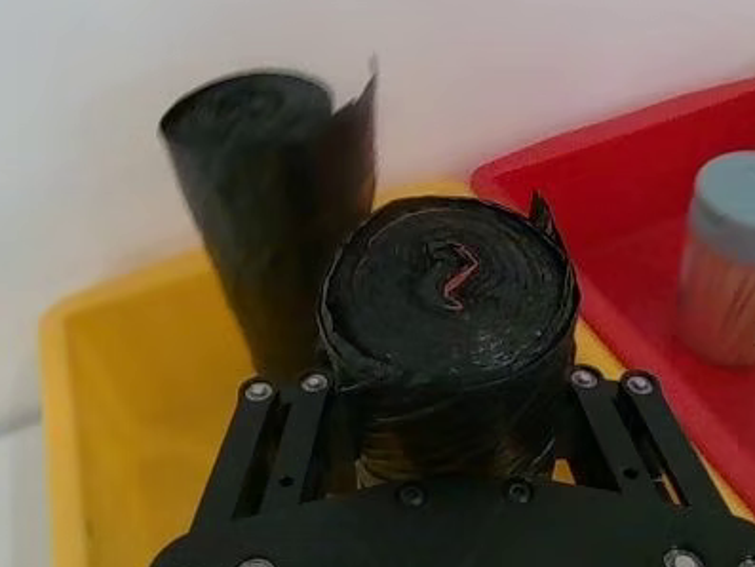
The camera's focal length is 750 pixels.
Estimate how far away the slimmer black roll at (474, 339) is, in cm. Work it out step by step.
True size ≈ 4.7 cm
Opposite edges: (322, 339), (573, 339)
Size in pixels = 573 - 322 = 251 px
Depth = focal length * true size / size in pixels = 750 * 4.7 / 251 = 14.0 cm
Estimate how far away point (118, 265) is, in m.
0.31
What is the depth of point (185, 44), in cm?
27.6
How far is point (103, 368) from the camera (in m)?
0.29
